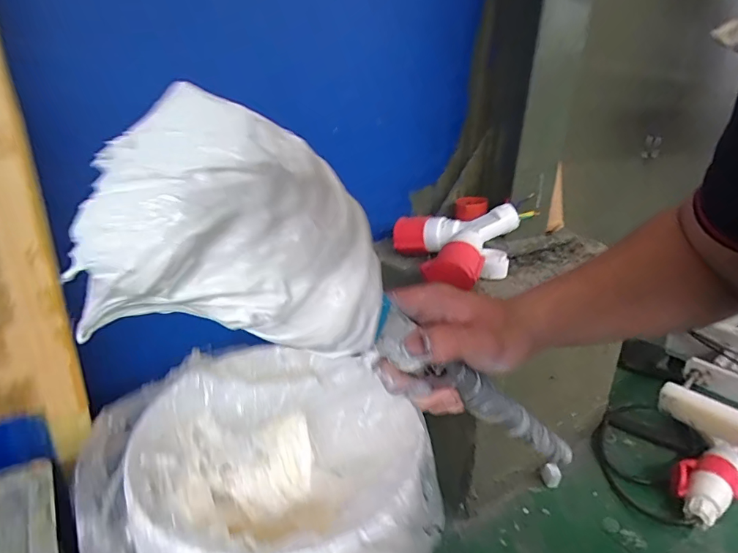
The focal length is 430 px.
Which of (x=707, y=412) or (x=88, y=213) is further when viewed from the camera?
(x=707, y=412)

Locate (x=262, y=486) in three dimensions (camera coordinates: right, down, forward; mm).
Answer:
(-138, 273, 558)

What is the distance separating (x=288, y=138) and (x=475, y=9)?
85.0 cm

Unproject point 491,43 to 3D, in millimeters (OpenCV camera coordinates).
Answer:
(254, -482, 892)

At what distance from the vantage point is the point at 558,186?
0.890 meters

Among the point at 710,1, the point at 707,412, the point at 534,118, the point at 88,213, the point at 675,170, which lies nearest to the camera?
the point at 88,213

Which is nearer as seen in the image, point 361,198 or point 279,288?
point 279,288

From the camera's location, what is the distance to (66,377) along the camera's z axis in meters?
0.521

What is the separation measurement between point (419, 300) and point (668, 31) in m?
1.379

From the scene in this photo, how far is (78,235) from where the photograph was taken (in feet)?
0.521

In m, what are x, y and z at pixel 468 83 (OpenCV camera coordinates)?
(0.214, -0.418, 0.931)

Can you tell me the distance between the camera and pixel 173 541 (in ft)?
1.119

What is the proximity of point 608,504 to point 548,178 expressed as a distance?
653 mm

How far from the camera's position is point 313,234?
7.34 inches

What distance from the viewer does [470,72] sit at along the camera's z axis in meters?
0.915

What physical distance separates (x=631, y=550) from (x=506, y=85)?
0.916 metres

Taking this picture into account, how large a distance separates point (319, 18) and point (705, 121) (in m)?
1.597

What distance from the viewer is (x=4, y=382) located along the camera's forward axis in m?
0.490

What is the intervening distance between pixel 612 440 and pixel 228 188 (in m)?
1.132

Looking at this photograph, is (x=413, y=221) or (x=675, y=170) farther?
(x=675, y=170)

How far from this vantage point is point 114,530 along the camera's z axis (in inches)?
14.36

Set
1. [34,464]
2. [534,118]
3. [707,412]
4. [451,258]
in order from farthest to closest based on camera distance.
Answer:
[707,412] > [534,118] > [451,258] > [34,464]

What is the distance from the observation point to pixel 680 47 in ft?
4.080
